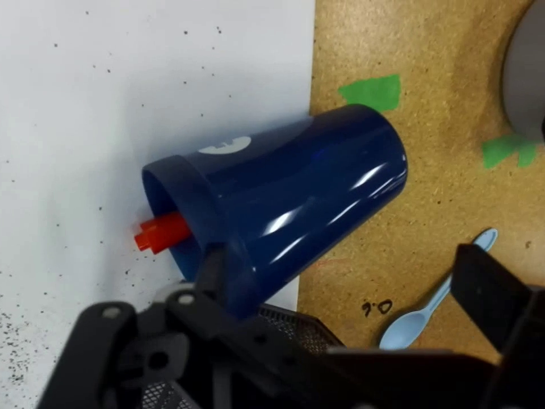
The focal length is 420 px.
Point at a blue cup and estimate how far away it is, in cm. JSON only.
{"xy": [288, 187], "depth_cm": 17.8}
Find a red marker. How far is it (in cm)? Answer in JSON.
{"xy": [163, 232], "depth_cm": 19.9}
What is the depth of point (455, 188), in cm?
31.9
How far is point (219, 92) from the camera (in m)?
0.219
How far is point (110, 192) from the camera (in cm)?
21.2
